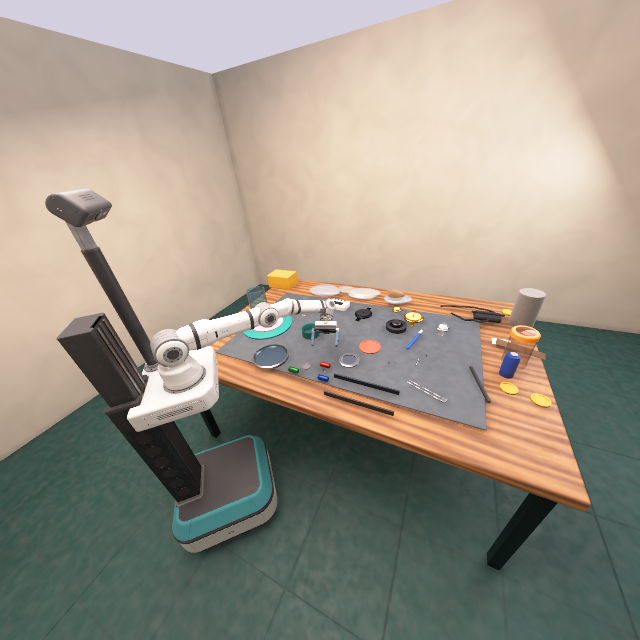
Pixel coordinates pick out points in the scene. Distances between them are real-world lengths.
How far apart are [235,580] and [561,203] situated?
3.535 m

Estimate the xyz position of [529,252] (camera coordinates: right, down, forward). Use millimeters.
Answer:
(2049, -660, 2523)

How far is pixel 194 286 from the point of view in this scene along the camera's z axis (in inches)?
124.80

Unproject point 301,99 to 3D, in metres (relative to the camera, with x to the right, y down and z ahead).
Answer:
(-0.192, -2.290, 2.680)

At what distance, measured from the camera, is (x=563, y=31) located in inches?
70.73

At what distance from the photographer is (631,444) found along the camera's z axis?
1627 millimetres

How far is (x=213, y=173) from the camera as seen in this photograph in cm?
315.3

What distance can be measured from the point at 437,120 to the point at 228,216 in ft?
8.503

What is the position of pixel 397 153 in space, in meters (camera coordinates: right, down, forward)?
(0.771, -1.656, 2.566)

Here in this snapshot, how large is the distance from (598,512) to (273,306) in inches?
78.50

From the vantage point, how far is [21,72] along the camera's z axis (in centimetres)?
170.7

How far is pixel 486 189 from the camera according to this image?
2416 mm

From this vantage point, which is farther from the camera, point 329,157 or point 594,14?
point 329,157

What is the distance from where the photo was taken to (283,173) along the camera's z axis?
10.382 feet

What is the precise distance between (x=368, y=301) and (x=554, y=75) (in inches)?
84.99

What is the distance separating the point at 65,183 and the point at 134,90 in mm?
1077

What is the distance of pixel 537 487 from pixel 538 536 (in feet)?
2.668

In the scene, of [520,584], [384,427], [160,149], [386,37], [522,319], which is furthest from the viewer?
[160,149]

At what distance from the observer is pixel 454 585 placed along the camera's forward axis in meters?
1.174

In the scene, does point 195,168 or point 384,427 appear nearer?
point 384,427

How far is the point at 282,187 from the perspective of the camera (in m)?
3.263

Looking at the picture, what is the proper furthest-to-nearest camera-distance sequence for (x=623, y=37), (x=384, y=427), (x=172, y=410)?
(x=623, y=37)
(x=384, y=427)
(x=172, y=410)

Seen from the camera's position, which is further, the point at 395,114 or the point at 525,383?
the point at 395,114
